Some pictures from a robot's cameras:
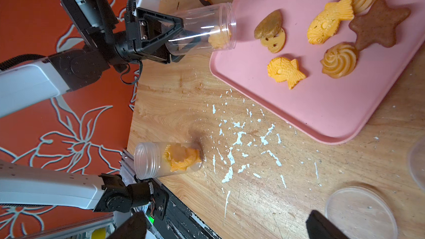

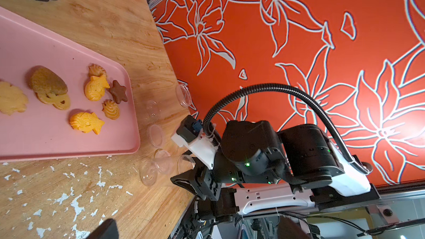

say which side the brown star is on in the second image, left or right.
left
